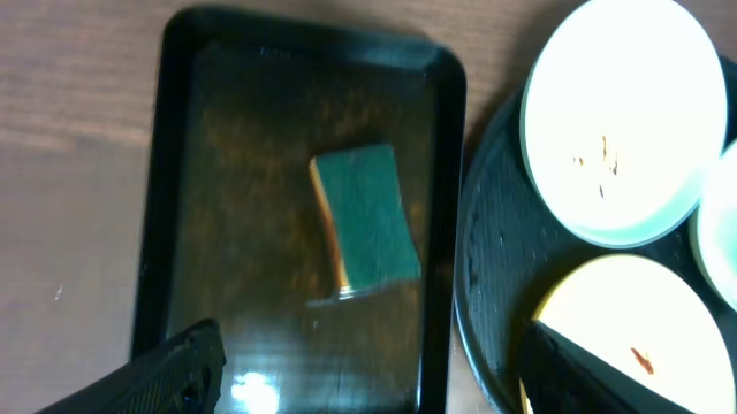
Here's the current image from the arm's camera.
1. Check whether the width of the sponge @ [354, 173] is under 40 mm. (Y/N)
N
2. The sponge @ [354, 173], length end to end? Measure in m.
about 0.089 m
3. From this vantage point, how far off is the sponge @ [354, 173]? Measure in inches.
about 9.4 in
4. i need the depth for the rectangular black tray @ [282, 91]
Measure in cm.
about 25.8 cm
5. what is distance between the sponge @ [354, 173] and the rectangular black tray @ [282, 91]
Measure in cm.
about 7.9 cm
